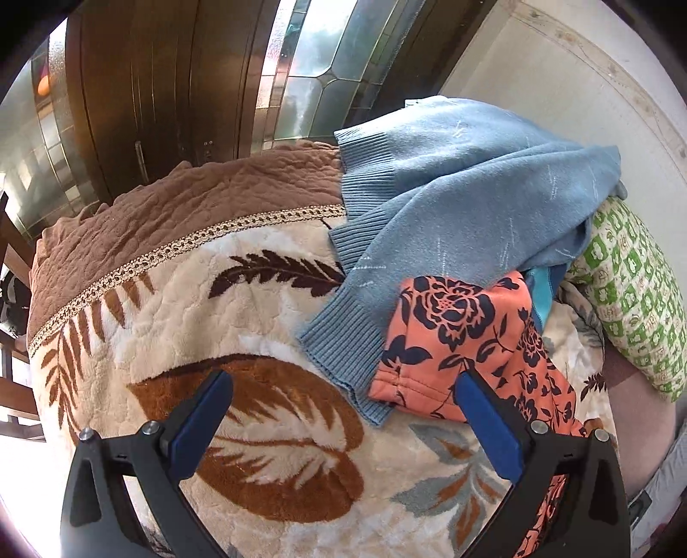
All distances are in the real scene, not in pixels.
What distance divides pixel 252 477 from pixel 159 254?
176 mm

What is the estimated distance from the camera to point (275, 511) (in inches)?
4.83

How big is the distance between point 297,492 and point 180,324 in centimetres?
13.6

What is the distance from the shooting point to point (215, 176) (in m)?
0.222

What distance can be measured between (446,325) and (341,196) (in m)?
0.167

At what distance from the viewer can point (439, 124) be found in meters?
0.272

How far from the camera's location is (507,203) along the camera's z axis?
242mm

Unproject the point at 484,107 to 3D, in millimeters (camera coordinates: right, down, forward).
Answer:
(222, -295, 288)

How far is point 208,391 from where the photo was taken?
89 millimetres

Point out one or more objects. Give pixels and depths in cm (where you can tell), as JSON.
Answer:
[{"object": "blue knit sweater", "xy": [451, 202], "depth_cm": 24.0}, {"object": "green-and-white patterned pillow", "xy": [636, 296]}, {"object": "floral blanket", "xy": [193, 309], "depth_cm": 16.2}]

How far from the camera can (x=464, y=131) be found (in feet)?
0.866

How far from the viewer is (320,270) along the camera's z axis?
0.699 ft

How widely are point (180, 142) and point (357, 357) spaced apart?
1.973ft

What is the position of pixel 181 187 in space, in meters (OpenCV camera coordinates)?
(-0.154, -0.103, 0.203)

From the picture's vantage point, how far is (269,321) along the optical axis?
17.9cm

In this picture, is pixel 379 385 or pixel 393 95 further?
pixel 393 95

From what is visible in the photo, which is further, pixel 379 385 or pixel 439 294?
pixel 439 294

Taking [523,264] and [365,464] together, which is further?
[523,264]
